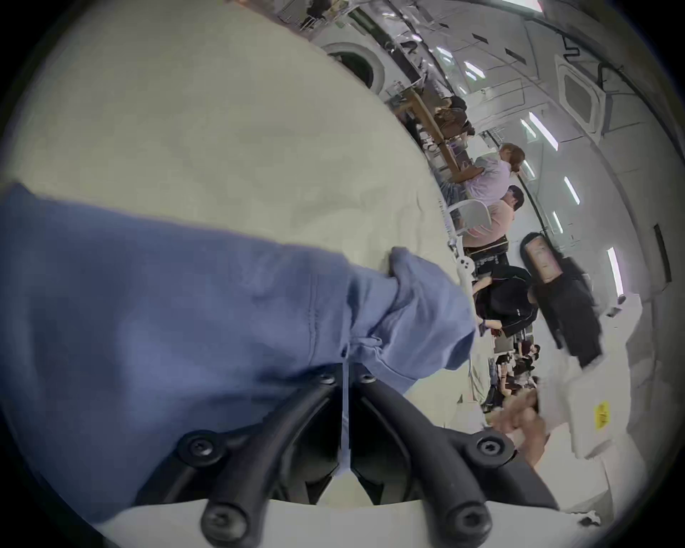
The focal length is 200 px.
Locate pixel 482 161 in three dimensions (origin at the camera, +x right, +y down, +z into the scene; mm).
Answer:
(973, -795, 1058)

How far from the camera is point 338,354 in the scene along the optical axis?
4.62 inches

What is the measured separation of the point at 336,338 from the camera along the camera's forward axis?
0.120m

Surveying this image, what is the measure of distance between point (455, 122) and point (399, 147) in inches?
43.09

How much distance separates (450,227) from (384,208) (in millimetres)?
579

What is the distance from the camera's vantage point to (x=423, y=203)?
0.475 m

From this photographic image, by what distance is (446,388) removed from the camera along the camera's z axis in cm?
29.2

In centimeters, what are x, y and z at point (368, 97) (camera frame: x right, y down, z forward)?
(8.6, -59.7, 51.1)

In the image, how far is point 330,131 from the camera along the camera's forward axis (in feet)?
0.728

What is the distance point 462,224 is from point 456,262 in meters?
1.005

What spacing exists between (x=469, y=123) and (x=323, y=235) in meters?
1.654

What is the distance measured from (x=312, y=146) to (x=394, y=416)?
22.7 cm

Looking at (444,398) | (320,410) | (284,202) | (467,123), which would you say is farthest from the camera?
(467,123)

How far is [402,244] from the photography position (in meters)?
0.281

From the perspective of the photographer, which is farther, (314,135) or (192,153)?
(314,135)

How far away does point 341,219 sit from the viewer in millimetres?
186

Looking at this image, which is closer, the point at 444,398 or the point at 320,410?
the point at 320,410

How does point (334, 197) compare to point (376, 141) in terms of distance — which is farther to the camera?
point (376, 141)

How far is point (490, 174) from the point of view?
1.060 meters

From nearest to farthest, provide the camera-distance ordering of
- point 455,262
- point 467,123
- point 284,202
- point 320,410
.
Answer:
point 320,410 < point 284,202 < point 455,262 < point 467,123

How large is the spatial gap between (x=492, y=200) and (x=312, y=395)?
5.618 feet

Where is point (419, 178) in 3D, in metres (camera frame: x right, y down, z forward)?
(0.234, -0.297, 0.553)

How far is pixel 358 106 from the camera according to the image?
36.6 cm
